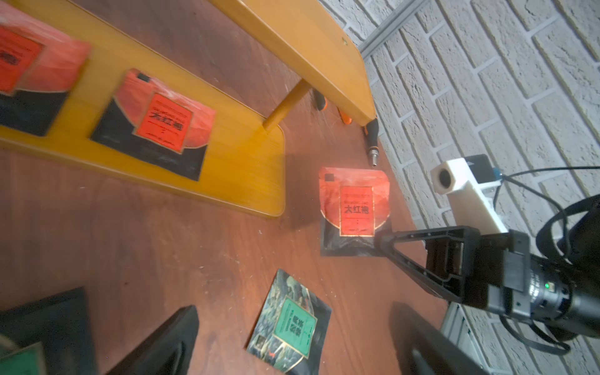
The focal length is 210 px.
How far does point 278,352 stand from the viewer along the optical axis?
204 mm

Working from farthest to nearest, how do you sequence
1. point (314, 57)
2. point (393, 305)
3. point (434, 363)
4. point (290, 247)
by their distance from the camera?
point (393, 305) > point (290, 247) > point (314, 57) > point (434, 363)

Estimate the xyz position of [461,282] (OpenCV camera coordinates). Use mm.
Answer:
(147, 74, 186)

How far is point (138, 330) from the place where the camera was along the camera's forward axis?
0.147 metres

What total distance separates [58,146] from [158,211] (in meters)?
0.074

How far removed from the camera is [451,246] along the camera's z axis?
202mm

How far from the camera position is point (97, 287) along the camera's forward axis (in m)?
0.141

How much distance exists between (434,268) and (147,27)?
0.390m

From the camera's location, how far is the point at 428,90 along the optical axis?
0.568 metres

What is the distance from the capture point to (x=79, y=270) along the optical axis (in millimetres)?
138

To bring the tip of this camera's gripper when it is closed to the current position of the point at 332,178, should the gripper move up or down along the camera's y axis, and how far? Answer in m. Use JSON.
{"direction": "up", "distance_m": 0.065}

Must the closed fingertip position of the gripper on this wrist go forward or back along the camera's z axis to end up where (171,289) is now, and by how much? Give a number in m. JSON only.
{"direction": "forward", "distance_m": 0.071}

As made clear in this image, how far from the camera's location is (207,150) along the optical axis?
21.8 cm

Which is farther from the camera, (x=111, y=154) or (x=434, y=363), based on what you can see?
(x=111, y=154)

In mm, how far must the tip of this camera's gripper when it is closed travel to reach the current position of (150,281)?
129

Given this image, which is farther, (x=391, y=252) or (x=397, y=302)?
(x=397, y=302)

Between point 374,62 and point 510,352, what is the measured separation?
80.3 cm

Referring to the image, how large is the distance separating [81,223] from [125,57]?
14.8cm

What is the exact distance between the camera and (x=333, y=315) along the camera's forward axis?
0.267m

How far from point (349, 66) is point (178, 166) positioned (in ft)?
0.568

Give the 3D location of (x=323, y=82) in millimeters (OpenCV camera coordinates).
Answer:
(20, -71, 145)

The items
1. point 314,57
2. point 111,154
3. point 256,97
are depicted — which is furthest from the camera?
point 256,97

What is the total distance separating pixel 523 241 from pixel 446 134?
0.462 metres

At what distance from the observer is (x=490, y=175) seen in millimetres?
225

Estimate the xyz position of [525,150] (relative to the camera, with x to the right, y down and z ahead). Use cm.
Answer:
(49.9, -8.7, 45.5)

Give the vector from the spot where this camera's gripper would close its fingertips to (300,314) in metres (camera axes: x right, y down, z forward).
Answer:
(0.005, 0.075, 0.137)
